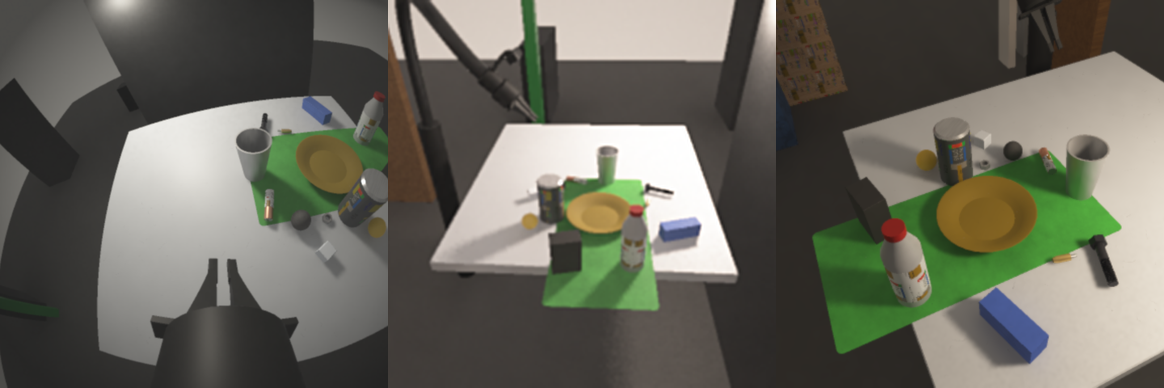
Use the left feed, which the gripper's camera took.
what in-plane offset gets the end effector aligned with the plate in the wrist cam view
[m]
0.27 right / 0.09 up

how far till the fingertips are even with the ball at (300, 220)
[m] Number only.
0.13

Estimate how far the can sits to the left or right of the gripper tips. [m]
0.23 right

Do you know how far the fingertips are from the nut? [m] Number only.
0.27

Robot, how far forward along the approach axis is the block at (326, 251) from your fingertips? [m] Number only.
0.09

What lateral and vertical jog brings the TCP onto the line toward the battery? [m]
0.10 right / 0.00 up

